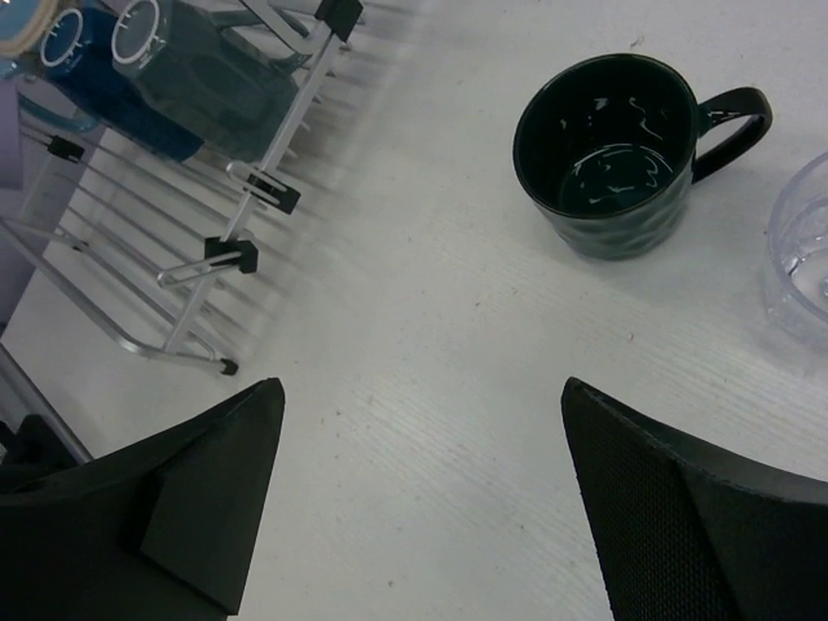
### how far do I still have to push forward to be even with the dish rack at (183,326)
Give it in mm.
156 millimetres

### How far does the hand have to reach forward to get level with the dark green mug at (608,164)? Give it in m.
0.198 metres

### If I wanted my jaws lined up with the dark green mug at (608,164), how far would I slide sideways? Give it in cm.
Right: 11.8 centimetres

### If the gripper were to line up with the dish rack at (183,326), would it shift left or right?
Left

